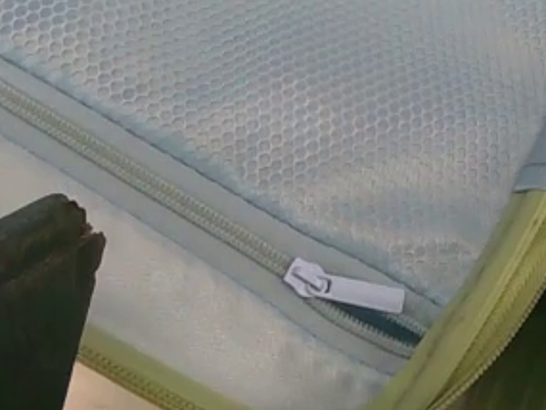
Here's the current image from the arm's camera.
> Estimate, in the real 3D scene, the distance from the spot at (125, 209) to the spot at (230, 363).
5.1 cm
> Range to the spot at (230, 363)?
22.8 cm
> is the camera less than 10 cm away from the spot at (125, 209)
no
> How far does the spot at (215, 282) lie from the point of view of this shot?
23.3 cm
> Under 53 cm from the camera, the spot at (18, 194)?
yes
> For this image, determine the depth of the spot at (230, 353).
22.8 cm
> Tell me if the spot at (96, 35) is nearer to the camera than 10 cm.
no
